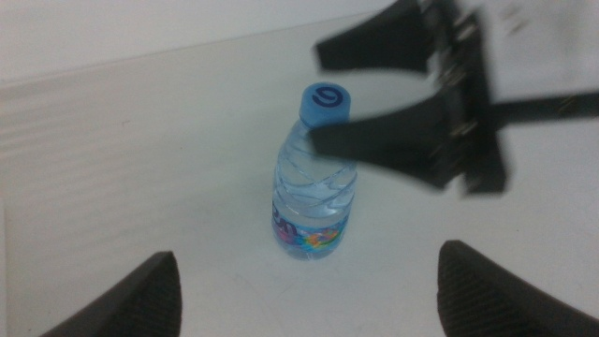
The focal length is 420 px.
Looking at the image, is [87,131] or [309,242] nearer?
[309,242]

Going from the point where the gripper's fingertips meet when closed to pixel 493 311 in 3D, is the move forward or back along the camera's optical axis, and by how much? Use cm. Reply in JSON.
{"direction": "back", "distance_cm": 2.9}

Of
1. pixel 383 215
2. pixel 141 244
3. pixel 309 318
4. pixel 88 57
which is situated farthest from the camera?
pixel 88 57

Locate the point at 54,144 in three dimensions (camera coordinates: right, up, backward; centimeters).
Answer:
(-26.1, 2.5, -45.5)

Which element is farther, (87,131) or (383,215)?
(87,131)

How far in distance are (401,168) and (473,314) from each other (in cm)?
12.8

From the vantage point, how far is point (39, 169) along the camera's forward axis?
43.0cm

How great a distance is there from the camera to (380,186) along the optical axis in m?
0.442

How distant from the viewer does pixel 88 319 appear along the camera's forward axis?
8.2 centimetres

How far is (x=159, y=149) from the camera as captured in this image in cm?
46.1

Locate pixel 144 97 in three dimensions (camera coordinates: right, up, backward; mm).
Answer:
(-188, 86, -517)

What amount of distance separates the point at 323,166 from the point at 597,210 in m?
0.324

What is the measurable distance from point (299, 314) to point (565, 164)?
350 mm

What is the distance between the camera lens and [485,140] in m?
0.197

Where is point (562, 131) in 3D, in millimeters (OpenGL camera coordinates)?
(321, 45, -517)

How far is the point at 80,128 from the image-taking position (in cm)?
47.3

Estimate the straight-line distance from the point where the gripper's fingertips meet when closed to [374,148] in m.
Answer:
0.116

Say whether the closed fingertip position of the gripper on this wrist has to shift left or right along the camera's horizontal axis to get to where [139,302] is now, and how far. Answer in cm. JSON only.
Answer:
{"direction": "left", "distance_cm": 3.8}

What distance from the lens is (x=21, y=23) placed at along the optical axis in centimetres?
46.6

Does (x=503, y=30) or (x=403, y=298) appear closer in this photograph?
(x=503, y=30)

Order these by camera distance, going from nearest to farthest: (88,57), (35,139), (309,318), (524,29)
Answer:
1. (524,29)
2. (309,318)
3. (35,139)
4. (88,57)

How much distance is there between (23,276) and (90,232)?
0.197ft

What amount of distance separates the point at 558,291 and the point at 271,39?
1.543 ft

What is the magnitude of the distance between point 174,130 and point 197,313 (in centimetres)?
22.3

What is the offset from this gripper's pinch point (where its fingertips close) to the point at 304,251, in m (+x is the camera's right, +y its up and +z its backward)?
(0.001, -0.040, -0.245)

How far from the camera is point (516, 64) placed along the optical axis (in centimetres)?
20.2

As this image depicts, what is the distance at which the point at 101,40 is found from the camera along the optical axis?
1.692 feet
